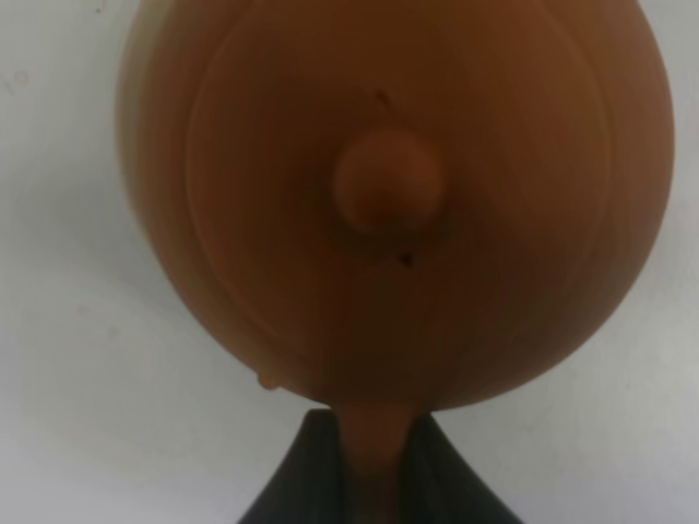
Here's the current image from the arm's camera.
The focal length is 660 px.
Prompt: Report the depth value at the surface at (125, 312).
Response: ~19.5 cm

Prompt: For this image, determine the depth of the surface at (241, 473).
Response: ~20.7 cm

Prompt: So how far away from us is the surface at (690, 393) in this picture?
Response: ~18.6 cm

